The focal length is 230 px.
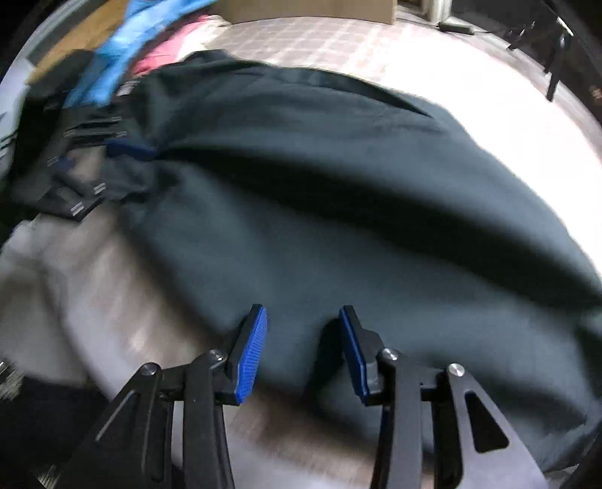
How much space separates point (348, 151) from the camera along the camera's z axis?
12.2 centimetres

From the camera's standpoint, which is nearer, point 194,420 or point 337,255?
point 194,420

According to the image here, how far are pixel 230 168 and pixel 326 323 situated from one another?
11.2 cm

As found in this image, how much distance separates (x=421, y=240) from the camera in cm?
11.4

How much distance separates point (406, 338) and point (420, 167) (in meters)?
0.093

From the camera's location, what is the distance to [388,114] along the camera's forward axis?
0.426ft

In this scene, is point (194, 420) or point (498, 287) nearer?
point (194, 420)

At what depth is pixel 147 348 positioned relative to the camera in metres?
0.146

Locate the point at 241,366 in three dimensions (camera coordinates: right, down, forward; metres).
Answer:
(-0.021, 0.041, 0.075)

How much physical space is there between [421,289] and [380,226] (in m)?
0.041

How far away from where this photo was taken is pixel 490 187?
0.327 feet

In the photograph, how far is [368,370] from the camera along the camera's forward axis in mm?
71

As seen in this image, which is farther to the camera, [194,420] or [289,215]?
[289,215]

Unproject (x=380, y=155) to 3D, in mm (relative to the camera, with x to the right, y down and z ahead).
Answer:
(46, -55, 118)

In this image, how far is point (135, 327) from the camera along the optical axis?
0.153 m

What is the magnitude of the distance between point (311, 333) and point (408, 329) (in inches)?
2.01

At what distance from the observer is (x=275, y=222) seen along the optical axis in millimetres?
133

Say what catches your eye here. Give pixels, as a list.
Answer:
- pale checked bedcover (331, 41)
